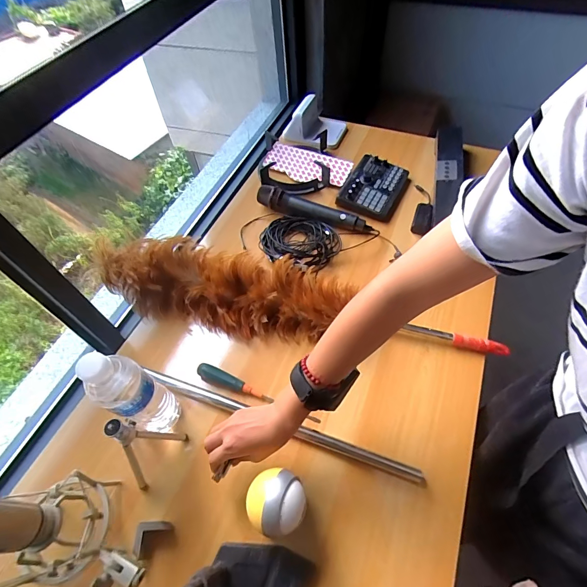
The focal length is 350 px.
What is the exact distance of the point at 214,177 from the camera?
3.741 ft

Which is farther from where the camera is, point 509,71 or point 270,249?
point 509,71

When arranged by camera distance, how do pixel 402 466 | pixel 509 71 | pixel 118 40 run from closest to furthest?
pixel 402 466 → pixel 118 40 → pixel 509 71

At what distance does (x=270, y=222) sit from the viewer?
783mm

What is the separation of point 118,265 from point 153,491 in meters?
0.385

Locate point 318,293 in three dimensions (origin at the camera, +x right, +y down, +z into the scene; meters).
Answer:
(0.044, 0.000, 0.605)

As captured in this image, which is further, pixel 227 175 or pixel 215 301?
pixel 227 175

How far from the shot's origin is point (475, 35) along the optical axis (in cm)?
137.3

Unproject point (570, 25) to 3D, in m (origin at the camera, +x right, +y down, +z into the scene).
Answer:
(1.037, -1.004, 1.305)

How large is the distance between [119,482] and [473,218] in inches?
22.04

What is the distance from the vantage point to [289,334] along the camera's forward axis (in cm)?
62.9

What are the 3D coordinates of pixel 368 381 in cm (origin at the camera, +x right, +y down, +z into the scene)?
(12.6, 14.7, 58.5)

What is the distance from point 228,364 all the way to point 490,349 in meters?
0.445

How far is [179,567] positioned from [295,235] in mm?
585

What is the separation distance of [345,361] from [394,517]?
0.840 feet

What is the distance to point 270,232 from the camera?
745 mm

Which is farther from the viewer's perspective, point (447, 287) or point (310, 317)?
point (310, 317)

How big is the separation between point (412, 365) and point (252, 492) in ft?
1.082

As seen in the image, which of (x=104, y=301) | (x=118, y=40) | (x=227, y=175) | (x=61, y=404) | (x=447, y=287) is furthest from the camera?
(x=227, y=175)

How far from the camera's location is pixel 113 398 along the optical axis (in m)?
0.404

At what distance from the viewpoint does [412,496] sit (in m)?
0.489

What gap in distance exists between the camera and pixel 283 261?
2.134 ft

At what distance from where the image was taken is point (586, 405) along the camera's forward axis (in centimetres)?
25.4
